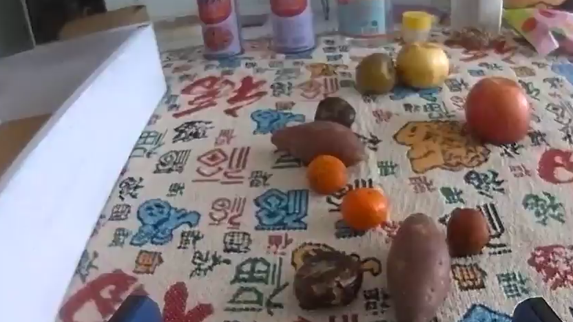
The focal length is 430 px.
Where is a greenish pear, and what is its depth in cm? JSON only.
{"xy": [376, 73], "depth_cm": 46.5}
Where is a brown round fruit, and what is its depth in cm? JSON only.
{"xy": [467, 231], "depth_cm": 26.3}
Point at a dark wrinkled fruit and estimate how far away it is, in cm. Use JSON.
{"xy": [328, 278], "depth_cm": 23.5}
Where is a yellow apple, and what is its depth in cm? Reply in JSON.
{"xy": [421, 63], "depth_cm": 46.6}
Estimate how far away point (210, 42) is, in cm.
60.9
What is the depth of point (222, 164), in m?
0.384
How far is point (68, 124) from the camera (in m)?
0.284
